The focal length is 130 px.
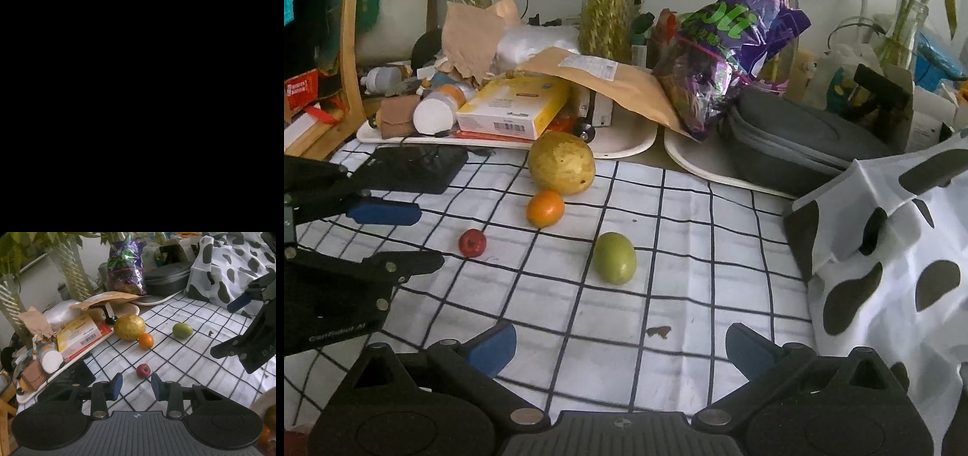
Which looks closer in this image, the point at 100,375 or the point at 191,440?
the point at 191,440

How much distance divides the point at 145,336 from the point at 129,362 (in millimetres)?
55

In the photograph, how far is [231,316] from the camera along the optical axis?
0.24 metres

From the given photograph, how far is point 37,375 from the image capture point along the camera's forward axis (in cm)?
21.5

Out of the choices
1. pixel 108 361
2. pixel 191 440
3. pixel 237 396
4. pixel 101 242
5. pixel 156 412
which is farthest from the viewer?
pixel 101 242

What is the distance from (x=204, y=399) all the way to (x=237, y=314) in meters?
0.29

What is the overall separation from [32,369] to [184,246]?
2.093 feet

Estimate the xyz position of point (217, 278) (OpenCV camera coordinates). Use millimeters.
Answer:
(220, -187, 261)

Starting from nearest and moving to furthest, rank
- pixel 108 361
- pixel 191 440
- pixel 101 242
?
1. pixel 191 440
2. pixel 108 361
3. pixel 101 242

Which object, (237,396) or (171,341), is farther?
(171,341)

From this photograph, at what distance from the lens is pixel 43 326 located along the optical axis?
0.875 feet

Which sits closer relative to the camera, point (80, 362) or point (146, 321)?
point (80, 362)

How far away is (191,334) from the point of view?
0.24m

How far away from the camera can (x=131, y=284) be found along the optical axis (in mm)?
341

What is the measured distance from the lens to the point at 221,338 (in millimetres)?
208

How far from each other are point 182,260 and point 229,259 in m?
0.21

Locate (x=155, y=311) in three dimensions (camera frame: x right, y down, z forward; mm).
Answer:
(49, -91, 323)

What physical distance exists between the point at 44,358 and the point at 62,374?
5.2 centimetres

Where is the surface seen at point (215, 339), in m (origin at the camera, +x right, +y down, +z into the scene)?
(0.149, -0.013, 0.210)

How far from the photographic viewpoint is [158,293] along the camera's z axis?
13.78 inches

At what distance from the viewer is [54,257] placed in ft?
0.82

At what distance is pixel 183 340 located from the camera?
0.23 meters

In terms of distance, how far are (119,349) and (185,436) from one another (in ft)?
0.75
